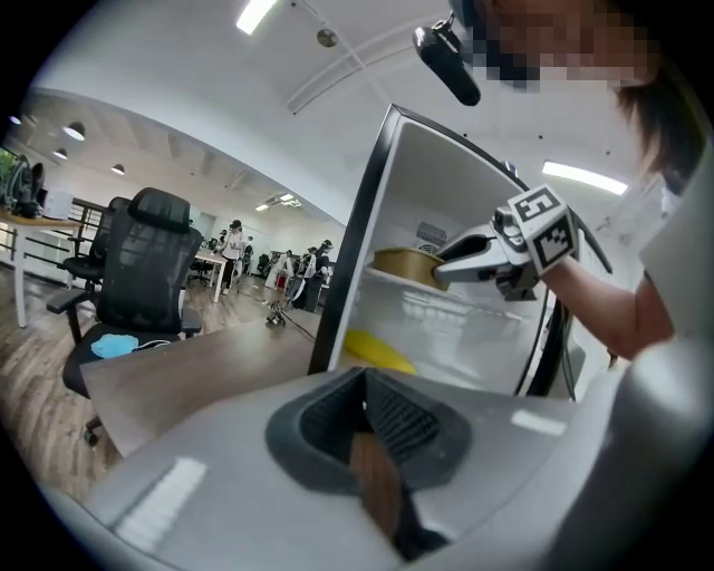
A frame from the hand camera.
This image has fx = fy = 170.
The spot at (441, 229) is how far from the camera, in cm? ~43.0 cm
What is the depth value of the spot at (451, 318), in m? ~0.434 m
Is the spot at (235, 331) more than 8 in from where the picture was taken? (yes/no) yes
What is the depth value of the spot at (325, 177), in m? ~3.104 m
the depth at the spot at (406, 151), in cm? ~24.8 cm
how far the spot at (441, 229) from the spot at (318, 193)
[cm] ~333.3 cm
